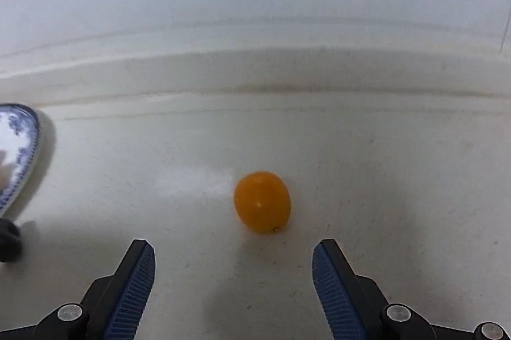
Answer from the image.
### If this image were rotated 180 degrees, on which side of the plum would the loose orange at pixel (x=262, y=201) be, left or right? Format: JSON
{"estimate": "left"}

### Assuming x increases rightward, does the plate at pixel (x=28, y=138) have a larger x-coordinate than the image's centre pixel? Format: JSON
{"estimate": "no"}

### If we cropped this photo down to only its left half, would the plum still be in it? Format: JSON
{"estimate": "yes"}

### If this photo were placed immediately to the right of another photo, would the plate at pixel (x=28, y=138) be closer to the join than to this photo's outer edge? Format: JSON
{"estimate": "yes"}

